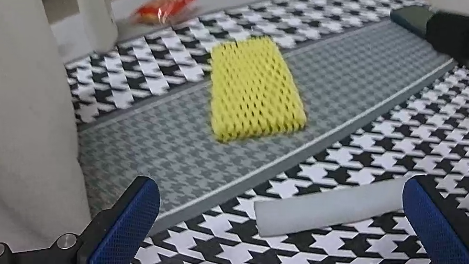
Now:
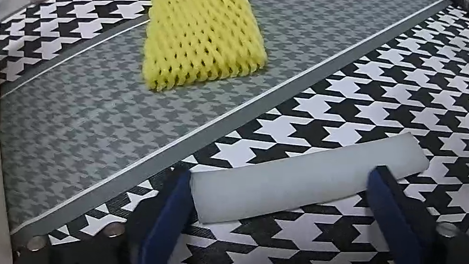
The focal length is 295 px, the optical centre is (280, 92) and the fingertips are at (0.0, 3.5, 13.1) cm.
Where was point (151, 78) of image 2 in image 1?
[219, 132]
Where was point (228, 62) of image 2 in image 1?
[278, 122]
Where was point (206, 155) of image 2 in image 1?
[262, 190]
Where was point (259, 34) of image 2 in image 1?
[300, 100]
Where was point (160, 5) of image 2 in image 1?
[219, 72]
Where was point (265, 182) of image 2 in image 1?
[306, 208]
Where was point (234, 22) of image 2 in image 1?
[281, 90]
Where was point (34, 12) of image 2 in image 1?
[99, 62]
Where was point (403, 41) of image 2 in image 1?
[412, 103]
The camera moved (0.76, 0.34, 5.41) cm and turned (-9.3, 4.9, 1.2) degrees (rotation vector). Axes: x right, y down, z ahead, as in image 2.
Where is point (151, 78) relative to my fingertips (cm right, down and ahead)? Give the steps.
In image 1: (219, 132)
Lens distortion: too large to triangulate
Depth by eye ~ 13.9 cm
Right of the camera ~ -6.5 cm
Down from the camera ~ -0.7 cm
From the fingertips = (right, down, depth) - fingertips = (-6.5, -0.7, 13.9) - (0.0, 3.5, 13.1) = (-6.5, -4.2, 0.8) cm
Between the fingers? no
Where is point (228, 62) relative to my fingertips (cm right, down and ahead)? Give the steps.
In image 1: (278, 122)
Lens distortion: small
Without the rotation = (278, 122) rotated by (9.3, -4.9, -1.2) degrees = (253, 74)
Shift in x = 253 - 228 = 25 px
Pixels from centre = 253 - 280 = -27 px
Depth = (focal length * move right - pixels from centre * move ahead) / shift = (295 * 0.76 - (-27) * 5.41) / 25 = (224.2 - (-146.07)) / 25 = 370.27 / 25 = 14.8 cm
Right of the camera = (x - centre x) * depth / focal length = (228 - 280) * 14.8 / 295 = -2.6 cm
Down from the camera = (y - centre y) * depth / focal length = (62 - 92) * 14.8 / 295 = -1.5 cm
From the fingertips = (right, down, depth) - fingertips = (-2.6, -1.5, 14.8) - (0.0, 3.5, 13.1) = (-2.6, -5.0, 1.7) cm
Between the fingers? no
